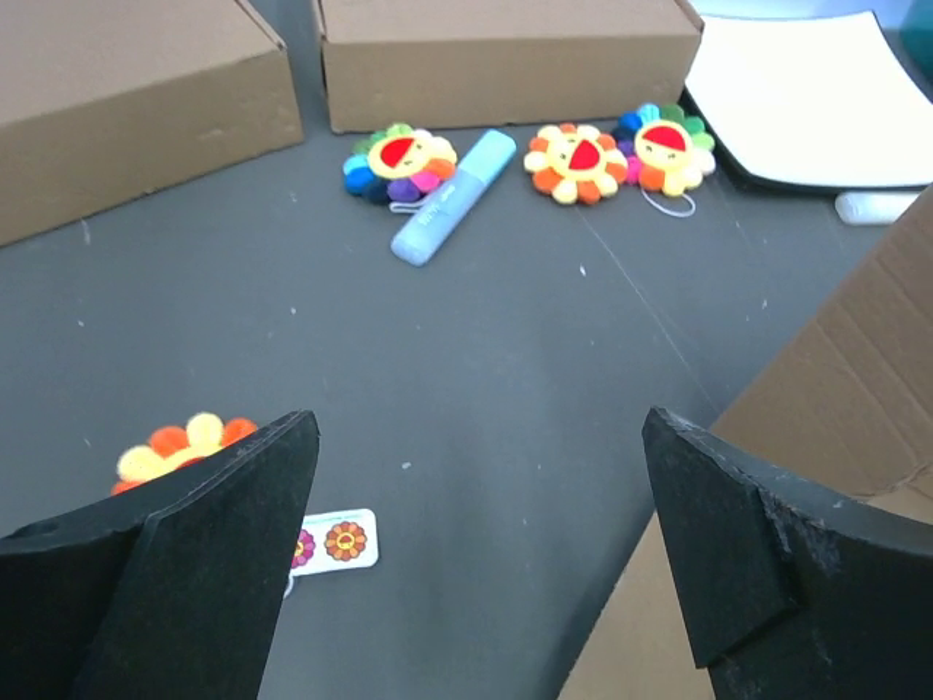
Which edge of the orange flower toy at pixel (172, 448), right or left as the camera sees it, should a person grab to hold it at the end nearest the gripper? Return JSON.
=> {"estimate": "right"}
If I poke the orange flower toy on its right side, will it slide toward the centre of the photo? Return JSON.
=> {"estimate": "no"}
